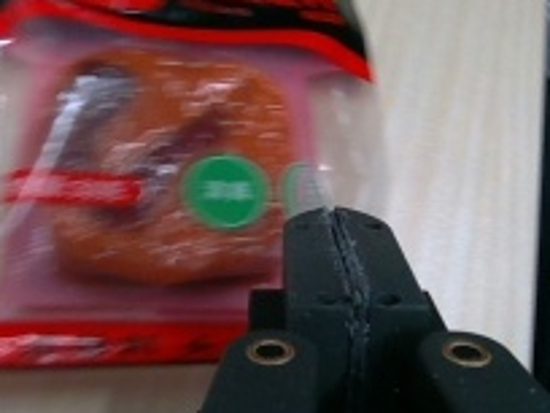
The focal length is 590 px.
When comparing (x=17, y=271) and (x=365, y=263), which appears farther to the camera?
(x=17, y=271)

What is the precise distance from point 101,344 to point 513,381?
0.08 metres

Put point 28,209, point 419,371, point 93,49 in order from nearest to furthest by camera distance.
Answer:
point 419,371 < point 28,209 < point 93,49

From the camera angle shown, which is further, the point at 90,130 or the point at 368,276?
the point at 90,130

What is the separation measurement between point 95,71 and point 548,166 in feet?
0.67

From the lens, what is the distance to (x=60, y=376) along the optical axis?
0.12 m

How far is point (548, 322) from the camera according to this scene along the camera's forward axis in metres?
0.23

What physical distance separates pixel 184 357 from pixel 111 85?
6.3cm

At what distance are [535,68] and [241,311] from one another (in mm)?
135

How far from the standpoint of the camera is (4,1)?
0.15 m

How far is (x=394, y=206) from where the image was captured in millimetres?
157

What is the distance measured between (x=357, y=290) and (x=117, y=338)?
0.198 ft

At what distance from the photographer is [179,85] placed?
13.8 centimetres

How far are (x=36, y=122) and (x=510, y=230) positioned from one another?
123 mm

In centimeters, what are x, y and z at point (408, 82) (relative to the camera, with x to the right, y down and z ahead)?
(4.1, -3.8, 18.0)

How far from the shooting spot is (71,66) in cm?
13.7

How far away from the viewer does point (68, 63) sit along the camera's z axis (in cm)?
13.8

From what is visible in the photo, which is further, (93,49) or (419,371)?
(93,49)

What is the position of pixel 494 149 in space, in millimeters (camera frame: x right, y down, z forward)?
(65, -17, 173)

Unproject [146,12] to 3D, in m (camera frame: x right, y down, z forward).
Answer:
(-0.034, -0.051, 0.155)

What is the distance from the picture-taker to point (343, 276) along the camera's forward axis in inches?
3.06

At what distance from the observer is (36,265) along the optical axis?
0.12 meters

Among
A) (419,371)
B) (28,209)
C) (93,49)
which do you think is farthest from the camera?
(93,49)
